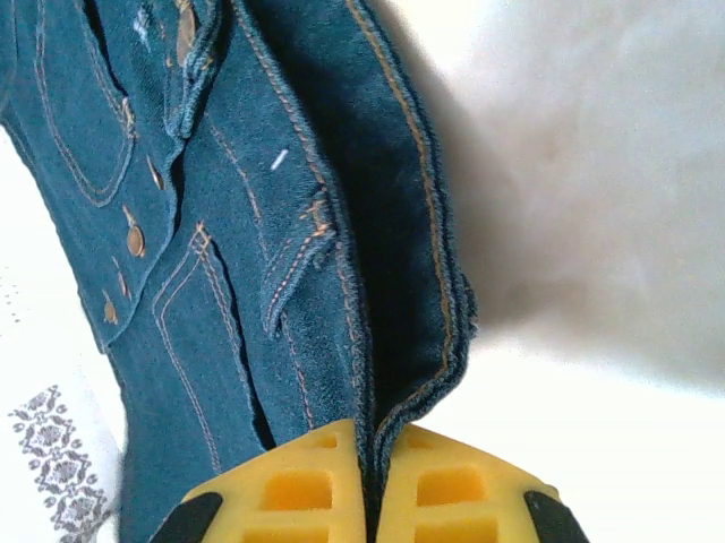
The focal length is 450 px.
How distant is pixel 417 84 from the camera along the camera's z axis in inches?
4.12

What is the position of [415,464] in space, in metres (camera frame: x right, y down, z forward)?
(0.009, 0.031, 0.072)

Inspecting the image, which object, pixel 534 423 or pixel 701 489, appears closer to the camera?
pixel 701 489

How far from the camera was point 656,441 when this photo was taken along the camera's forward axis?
3.53 inches

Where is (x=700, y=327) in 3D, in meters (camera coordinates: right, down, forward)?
(0.060, 0.009, 0.078)

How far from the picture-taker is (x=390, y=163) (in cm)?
11.1

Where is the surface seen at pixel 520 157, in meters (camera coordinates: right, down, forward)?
(0.033, -0.025, 0.092)

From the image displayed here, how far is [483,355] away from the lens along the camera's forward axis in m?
0.115

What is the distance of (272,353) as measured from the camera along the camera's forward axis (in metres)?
0.175

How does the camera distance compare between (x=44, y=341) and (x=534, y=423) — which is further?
(x=44, y=341)

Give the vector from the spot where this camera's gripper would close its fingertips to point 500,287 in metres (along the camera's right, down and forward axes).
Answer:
(0.032, -0.033, 0.012)

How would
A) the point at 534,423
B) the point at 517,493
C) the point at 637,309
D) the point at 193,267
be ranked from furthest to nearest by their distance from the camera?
the point at 193,267 → the point at 534,423 → the point at 637,309 → the point at 517,493

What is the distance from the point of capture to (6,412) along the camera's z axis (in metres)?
0.655

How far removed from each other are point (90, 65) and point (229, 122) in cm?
13.2

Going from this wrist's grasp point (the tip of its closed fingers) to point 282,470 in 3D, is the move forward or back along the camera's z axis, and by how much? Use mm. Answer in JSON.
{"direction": "back", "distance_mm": 23}

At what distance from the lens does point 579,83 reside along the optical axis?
80 mm

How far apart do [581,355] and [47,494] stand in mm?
809

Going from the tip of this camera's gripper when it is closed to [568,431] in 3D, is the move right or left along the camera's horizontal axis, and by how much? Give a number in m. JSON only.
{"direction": "right", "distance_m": 0.047}

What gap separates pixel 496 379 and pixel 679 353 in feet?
0.139

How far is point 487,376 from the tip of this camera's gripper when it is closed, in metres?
0.040

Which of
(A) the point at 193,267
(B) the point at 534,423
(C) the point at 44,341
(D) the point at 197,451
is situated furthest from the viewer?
(C) the point at 44,341

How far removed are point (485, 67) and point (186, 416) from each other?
11.30 inches

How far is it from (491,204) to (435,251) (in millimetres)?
17

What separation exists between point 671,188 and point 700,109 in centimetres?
1.3

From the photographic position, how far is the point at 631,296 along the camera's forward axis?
8.5 cm

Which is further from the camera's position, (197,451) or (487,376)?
(197,451)

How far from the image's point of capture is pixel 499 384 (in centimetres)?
11.4
